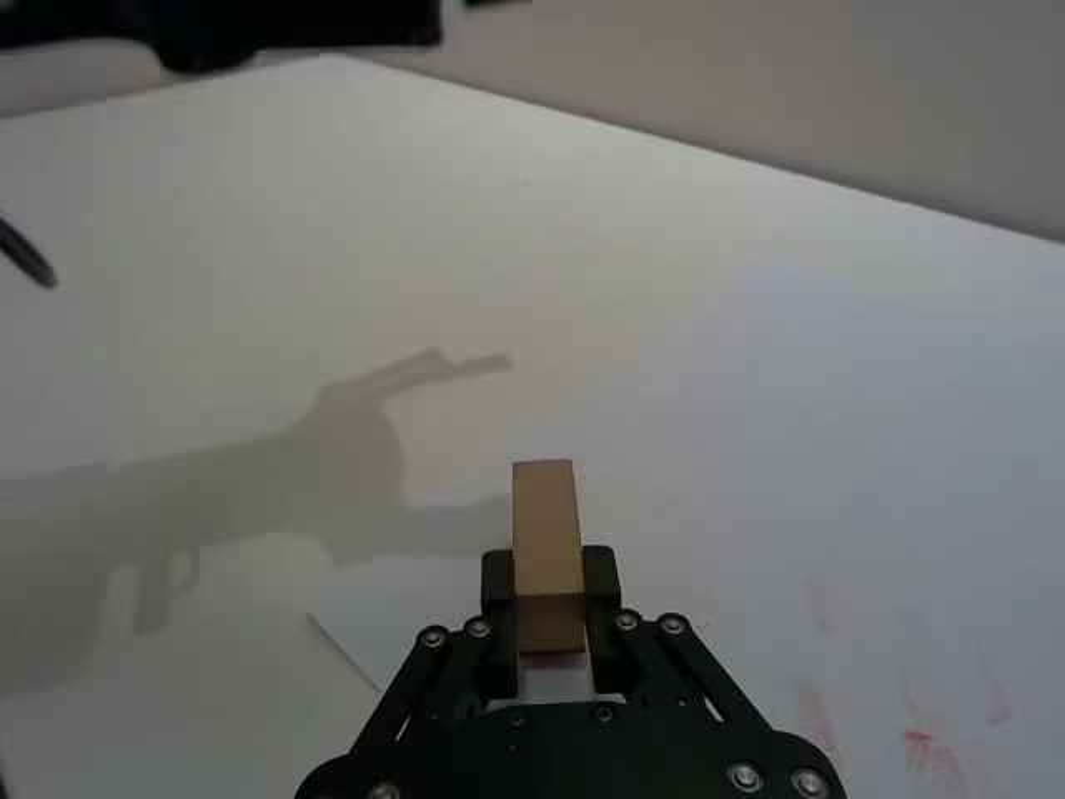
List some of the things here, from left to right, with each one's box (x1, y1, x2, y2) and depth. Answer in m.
1. white paper sheet: [313, 558, 594, 702]; 0.199 m
2. white paper sheet: [504, 268, 1065, 799]; 0.235 m

